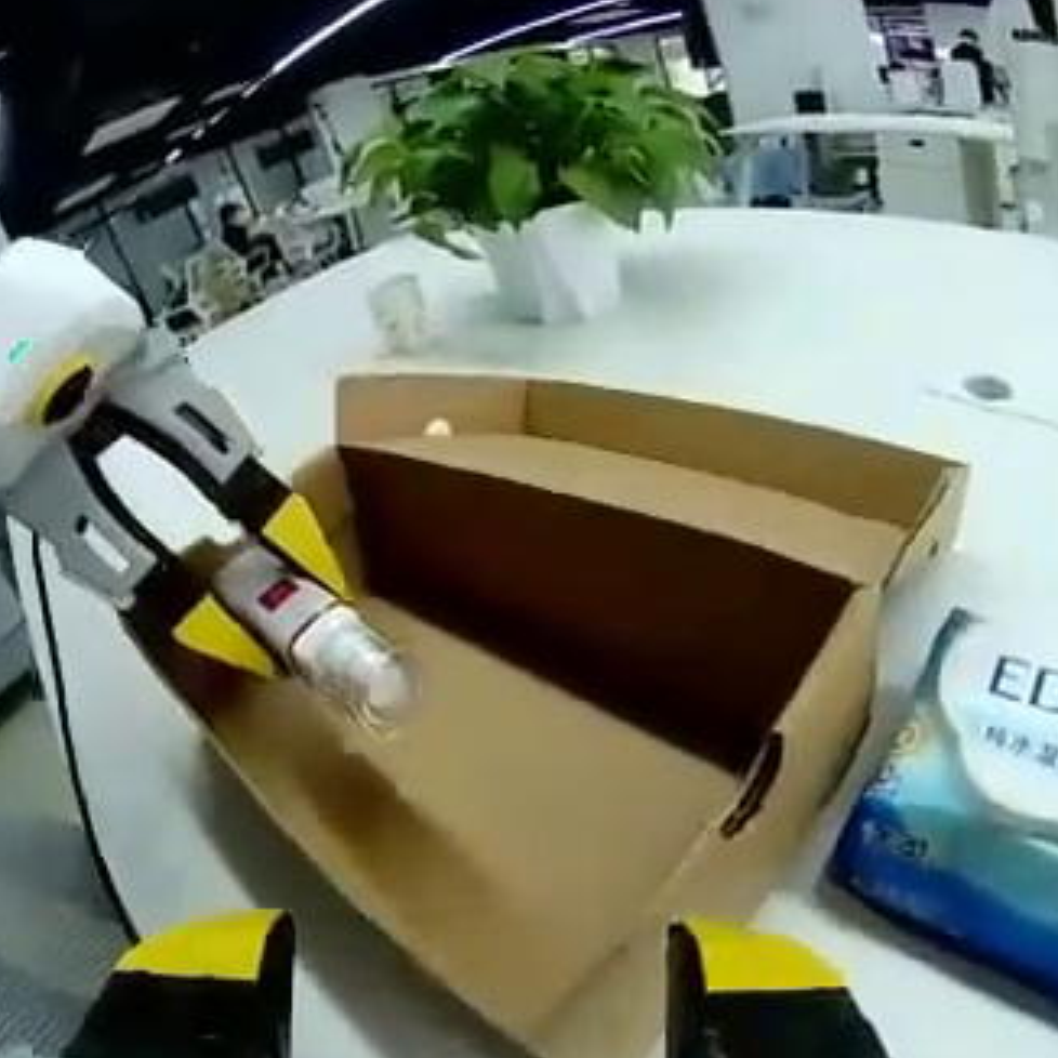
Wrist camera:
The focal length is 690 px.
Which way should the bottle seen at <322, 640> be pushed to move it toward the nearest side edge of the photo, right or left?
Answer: left
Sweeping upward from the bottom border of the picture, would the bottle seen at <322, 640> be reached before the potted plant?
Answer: yes
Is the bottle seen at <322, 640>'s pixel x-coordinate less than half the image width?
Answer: yes
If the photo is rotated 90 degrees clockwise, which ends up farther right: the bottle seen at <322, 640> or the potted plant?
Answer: the potted plant
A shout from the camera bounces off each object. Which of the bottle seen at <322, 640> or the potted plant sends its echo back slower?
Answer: the potted plant
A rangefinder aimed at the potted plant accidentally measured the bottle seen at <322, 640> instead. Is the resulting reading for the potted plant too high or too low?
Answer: too low
